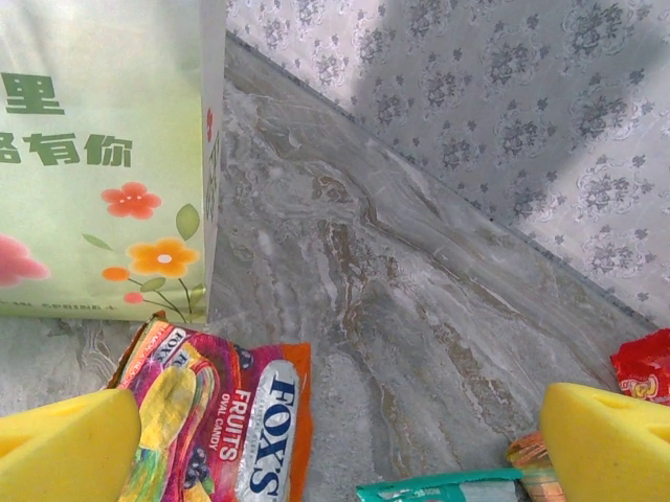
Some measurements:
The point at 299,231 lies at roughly 445 millimetres from the camera.
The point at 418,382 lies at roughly 368 millimetres from the camera.
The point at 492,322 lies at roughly 432 millimetres from the camera.
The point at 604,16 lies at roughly 387 millimetres from the camera.
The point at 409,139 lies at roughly 588 millimetres from the camera.
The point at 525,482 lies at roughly 320 millimetres from the camera.
